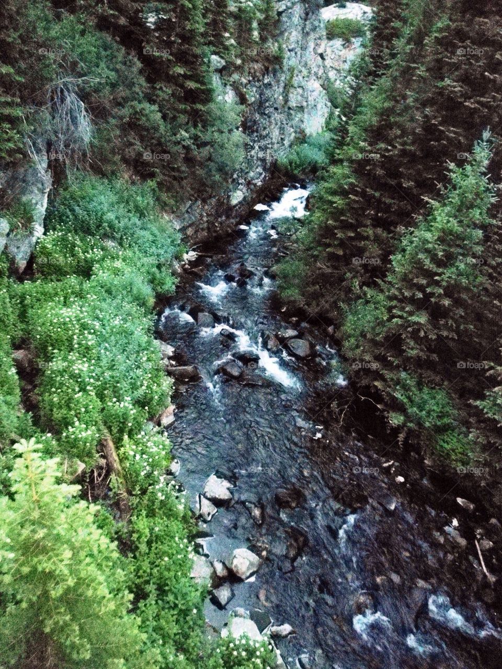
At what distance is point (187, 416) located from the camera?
10156 mm

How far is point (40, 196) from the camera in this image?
1035cm

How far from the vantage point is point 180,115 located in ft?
48.0

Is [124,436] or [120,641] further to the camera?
[124,436]

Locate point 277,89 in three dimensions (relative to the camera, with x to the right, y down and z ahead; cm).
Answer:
(181, -1644, 2561)

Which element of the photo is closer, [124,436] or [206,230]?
[124,436]

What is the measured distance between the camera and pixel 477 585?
7.75 metres

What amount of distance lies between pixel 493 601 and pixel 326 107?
38.7 meters

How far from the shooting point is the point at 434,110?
11.3 m

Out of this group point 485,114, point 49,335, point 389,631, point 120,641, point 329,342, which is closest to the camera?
point 120,641

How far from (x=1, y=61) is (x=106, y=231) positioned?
4.89 m

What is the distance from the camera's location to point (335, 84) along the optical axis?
34.9 m

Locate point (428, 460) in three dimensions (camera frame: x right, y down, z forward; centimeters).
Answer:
(474, 336, 1020)

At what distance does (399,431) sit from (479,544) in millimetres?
3125

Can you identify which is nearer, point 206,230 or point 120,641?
point 120,641

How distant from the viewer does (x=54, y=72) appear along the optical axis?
982cm

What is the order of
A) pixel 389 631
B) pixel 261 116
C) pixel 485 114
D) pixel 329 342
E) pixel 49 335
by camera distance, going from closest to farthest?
pixel 389 631 → pixel 49 335 → pixel 485 114 → pixel 329 342 → pixel 261 116

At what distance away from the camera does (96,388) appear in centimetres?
784

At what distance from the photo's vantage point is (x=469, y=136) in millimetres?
10984

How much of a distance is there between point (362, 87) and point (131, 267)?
39.1 ft

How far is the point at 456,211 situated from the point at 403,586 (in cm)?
879

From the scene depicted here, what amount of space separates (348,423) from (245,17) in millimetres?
20818

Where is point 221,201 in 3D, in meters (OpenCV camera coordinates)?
(-1.49, -6.69, 19.20)
